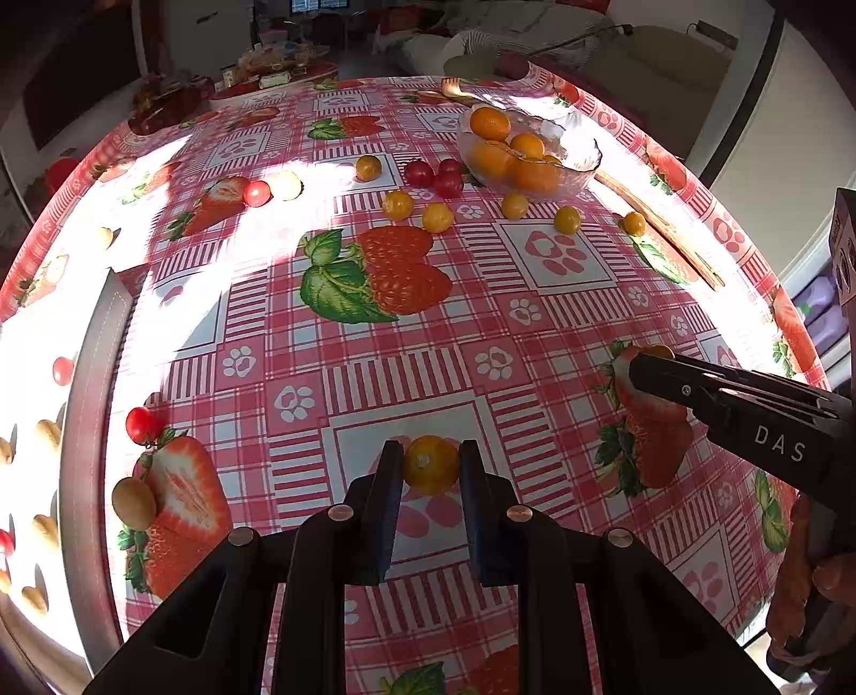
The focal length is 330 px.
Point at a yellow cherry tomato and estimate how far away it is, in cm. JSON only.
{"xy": [431, 465], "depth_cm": 10.5}
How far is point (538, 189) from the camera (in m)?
0.208
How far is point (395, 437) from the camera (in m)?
0.140
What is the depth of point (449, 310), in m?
0.175
